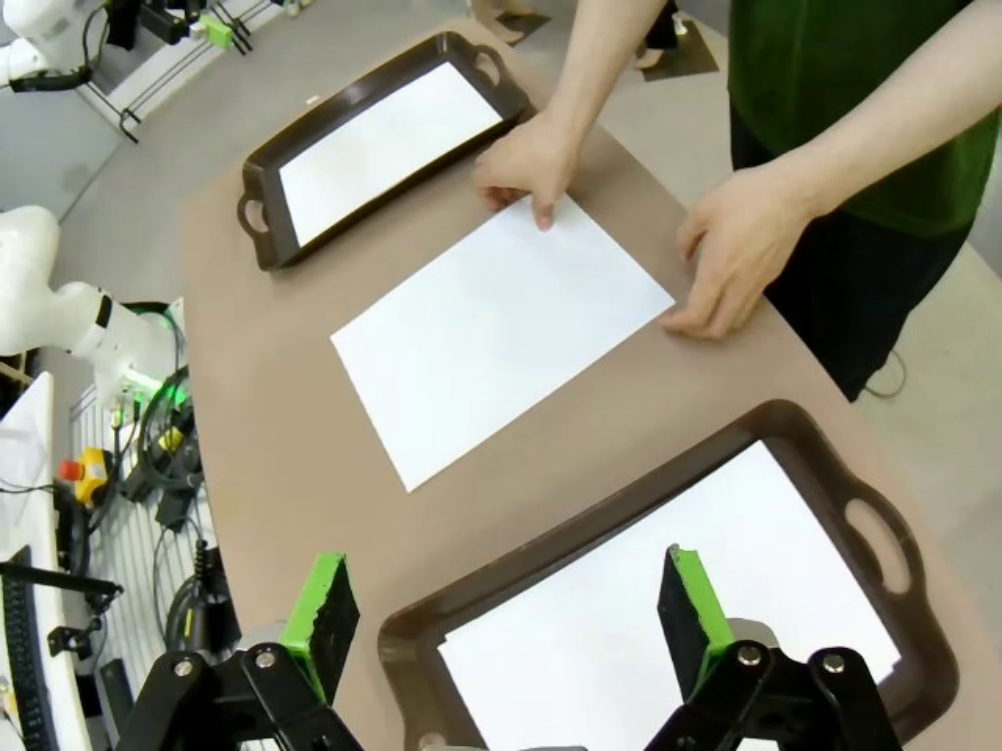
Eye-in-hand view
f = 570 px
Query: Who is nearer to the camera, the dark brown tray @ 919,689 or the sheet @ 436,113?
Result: the dark brown tray
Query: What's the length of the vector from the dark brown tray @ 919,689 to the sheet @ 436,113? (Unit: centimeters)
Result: 82 centimeters
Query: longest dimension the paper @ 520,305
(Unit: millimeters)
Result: 294 millimeters
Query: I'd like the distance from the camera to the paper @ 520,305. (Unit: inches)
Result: 21 inches
